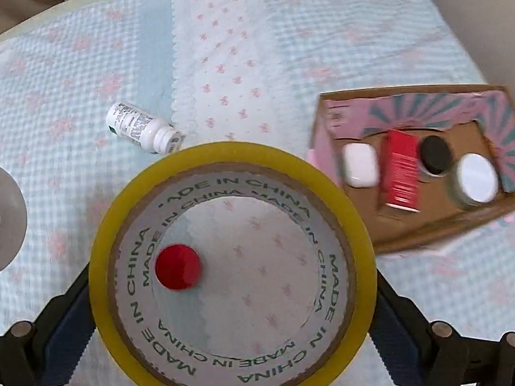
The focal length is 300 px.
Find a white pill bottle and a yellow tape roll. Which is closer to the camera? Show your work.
White pill bottle: pixel (151, 132), depth ~ 37.2 cm
Yellow tape roll: pixel (197, 382), depth ~ 8.1 cm
Comparison: 8.1 < 37.2
Answer: yellow tape roll
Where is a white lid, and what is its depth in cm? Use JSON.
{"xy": [476, 176], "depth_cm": 28.9}
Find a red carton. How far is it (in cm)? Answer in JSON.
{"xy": [400, 151], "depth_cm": 31.9}
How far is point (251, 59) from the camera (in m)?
0.44
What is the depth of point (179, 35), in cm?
47.8
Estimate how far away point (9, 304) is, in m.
0.32
